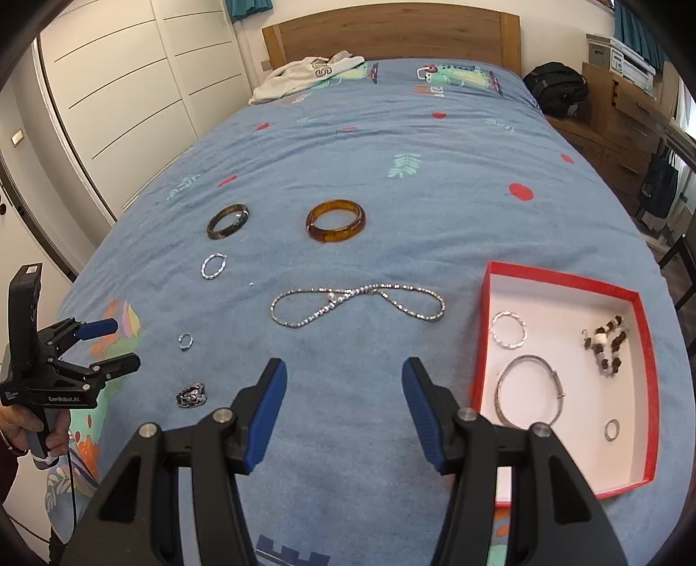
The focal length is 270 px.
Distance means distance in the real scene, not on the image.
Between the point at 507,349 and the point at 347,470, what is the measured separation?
6.71 inches

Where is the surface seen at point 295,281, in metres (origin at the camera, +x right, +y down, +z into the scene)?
(-0.053, -0.012, 0.286)

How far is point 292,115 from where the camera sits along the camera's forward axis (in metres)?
0.731

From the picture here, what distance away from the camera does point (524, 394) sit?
0.177 meters

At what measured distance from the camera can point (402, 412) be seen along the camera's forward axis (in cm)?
18.9

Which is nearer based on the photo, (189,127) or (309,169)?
(309,169)

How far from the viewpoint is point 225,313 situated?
28.1cm

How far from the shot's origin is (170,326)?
0.289m

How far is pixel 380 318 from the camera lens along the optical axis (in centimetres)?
24.1

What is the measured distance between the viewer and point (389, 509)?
14.6 centimetres

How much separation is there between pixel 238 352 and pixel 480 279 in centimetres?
25.7

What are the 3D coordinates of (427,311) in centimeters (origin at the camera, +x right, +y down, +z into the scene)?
(7.7, 1.7, 23.9)

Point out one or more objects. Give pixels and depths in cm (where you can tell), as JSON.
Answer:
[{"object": "black bag", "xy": [556, 89]}, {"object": "thin bangle", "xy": [528, 389]}, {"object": "twisted ring", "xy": [508, 329]}, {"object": "bead bracelet", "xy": [606, 342]}, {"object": "white garment", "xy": [308, 74], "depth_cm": 97.0}, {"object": "small ring", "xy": [612, 429]}]

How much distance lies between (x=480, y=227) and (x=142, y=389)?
18.26 inches

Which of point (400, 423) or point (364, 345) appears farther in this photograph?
point (364, 345)

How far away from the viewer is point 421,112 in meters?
0.588

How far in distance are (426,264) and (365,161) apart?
0.262 meters
